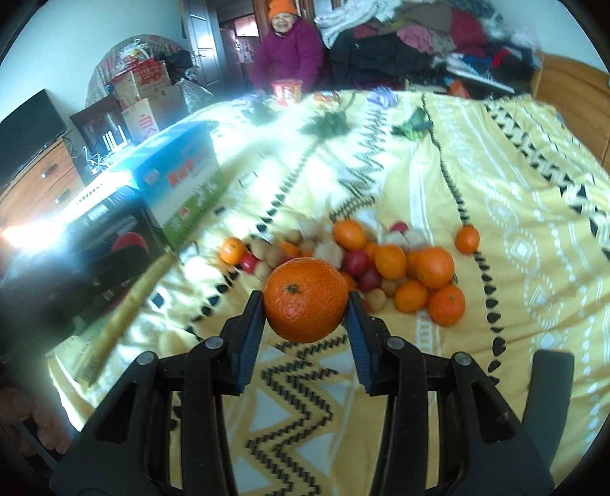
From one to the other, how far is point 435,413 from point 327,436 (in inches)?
3.93

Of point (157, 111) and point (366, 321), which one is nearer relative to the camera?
point (366, 321)

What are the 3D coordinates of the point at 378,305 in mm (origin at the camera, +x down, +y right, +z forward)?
(66, 82, 232)

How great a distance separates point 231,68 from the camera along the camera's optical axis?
7.516 ft

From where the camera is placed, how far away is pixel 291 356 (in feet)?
0.609

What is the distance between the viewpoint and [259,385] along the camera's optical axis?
0.592 ft

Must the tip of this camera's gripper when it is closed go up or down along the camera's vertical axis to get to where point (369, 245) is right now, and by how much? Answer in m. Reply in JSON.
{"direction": "up", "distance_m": 0.034}

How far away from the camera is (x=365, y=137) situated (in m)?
0.551

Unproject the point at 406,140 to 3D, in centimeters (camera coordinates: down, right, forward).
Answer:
(-26.4, 27.2, 52.1)

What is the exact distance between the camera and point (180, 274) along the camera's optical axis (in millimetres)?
290

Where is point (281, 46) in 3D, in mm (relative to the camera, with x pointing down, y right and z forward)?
(-1196, -121, 1053)

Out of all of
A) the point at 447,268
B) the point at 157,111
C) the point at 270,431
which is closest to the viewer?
the point at 270,431

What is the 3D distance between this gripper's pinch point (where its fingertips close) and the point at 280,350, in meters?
0.110

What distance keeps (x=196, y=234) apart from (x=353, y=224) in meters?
0.237

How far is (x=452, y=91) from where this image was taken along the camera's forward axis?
870 mm

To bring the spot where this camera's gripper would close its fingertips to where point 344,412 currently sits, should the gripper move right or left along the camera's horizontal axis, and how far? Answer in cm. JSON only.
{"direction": "right", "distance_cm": 3.6}

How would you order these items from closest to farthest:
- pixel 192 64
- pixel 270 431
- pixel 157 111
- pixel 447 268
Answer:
pixel 270 431, pixel 447 268, pixel 157 111, pixel 192 64

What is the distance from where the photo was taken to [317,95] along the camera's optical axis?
0.775 metres

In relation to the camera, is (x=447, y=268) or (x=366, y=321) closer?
(x=366, y=321)

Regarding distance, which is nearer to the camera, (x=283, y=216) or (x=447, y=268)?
(x=447, y=268)

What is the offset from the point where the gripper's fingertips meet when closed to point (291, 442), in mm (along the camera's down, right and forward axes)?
(126, -9, 10)

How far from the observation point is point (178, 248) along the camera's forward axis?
32.7 cm

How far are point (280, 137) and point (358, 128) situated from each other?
225 millimetres

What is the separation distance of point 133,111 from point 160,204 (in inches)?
64.51

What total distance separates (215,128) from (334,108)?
445mm

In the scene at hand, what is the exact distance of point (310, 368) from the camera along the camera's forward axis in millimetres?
175

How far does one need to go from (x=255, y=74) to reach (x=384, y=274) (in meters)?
1.585
